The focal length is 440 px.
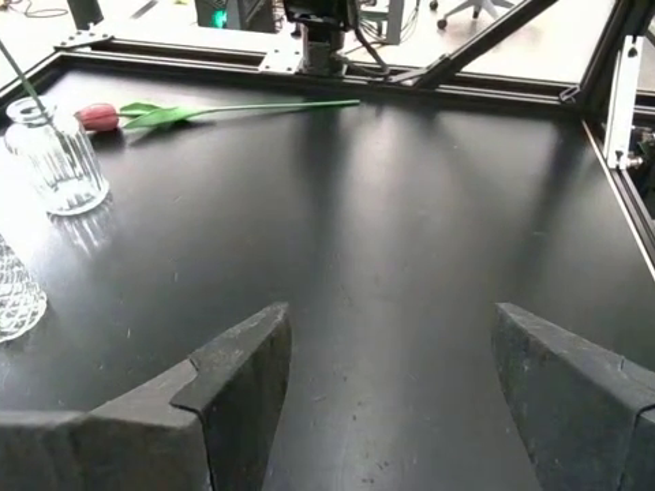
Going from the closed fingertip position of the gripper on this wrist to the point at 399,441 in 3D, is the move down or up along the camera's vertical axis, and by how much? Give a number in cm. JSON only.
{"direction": "down", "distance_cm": 10.6}

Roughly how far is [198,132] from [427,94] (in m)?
0.298

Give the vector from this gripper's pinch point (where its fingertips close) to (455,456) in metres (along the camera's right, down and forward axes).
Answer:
(0.064, 0.114, 0.165)

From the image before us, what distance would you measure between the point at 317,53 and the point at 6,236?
40.4cm

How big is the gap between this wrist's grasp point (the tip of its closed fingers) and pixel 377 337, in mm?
232

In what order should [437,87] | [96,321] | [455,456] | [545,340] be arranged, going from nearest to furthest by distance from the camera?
[545,340] < [455,456] < [96,321] < [437,87]

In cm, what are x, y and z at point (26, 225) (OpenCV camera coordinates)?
(-27.4, -1.8, 41.9)

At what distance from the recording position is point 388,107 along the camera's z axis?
0.571 meters

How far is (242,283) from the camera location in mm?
371

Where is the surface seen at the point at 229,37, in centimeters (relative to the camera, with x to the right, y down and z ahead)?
(-15.2, -32.7, 70.6)

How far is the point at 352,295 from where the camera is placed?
1.189 feet

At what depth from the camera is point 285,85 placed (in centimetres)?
60.6

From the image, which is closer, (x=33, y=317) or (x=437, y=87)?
(x=33, y=317)

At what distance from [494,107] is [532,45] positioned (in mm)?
2526

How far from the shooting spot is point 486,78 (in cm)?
59.8

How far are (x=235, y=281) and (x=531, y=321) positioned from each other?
307 millimetres

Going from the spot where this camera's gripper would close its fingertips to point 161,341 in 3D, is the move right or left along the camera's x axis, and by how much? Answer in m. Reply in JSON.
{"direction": "left", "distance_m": 0.139}

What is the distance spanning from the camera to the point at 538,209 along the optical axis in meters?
0.436

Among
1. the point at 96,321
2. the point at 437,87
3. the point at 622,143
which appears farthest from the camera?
the point at 437,87

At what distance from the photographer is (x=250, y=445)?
0.250 ft

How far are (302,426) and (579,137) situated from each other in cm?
48.1

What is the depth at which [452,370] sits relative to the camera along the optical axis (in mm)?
314

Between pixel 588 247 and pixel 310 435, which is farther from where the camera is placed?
pixel 588 247

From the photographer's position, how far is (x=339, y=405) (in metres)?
0.298

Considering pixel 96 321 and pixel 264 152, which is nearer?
pixel 96 321

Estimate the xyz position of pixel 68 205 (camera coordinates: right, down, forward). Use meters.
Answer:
(-0.236, -0.037, 0.418)

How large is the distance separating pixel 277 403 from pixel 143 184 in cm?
41.8
